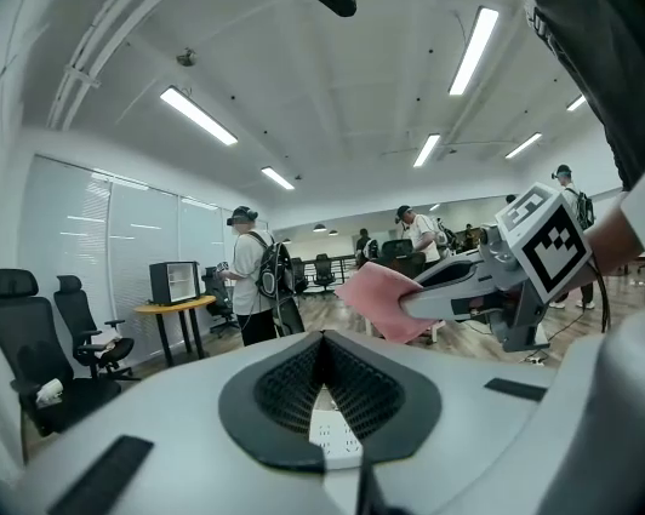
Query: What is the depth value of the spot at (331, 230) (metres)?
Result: Estimated at 5.787 m.
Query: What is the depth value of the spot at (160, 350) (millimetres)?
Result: 1850 mm.
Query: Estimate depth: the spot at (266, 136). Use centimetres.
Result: 315.6 cm or so.
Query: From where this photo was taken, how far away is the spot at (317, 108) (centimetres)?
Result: Somewhere near 260.0 cm.
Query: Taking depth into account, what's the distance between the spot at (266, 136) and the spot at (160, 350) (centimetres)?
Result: ~406.7 cm
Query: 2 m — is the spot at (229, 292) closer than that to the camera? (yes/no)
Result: no
